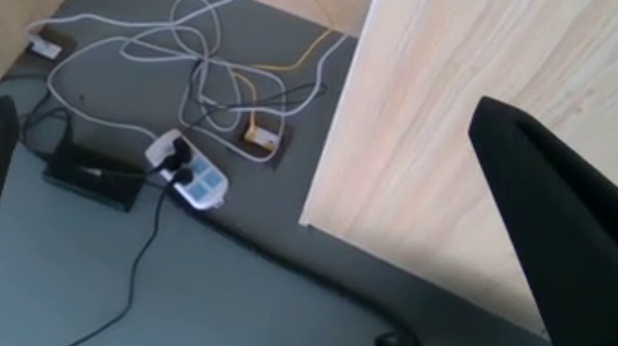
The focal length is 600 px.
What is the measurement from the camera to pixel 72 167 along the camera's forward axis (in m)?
1.091

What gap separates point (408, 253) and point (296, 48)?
0.485m

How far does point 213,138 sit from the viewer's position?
3.847ft

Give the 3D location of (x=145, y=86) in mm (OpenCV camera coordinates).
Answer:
(-325, -172, 1197)

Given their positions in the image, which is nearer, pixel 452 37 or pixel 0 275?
pixel 452 37

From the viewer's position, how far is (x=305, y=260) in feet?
3.642

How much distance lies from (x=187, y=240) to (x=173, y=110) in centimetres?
26.5

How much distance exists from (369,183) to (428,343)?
1.132ft

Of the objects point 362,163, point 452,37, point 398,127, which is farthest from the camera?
point 362,163

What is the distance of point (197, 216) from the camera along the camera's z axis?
3.648 ft

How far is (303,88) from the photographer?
1.240 m

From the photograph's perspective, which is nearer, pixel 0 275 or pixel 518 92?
pixel 518 92

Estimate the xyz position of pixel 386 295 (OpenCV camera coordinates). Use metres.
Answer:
(0.127, 0.208, 1.104)

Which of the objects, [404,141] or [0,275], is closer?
[404,141]

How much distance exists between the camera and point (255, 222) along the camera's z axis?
1.125 meters

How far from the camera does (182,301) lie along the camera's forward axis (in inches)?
41.11

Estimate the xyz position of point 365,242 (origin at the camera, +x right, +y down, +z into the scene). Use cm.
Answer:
(9.0, 11.5, 106.4)

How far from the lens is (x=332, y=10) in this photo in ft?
4.107

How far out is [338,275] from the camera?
1107 millimetres

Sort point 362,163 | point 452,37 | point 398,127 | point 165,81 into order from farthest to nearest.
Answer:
point 165,81 > point 362,163 > point 398,127 > point 452,37

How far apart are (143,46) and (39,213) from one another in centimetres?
40.5

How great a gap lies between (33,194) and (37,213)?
0.038 metres

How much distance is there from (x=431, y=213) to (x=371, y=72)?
28.6 cm
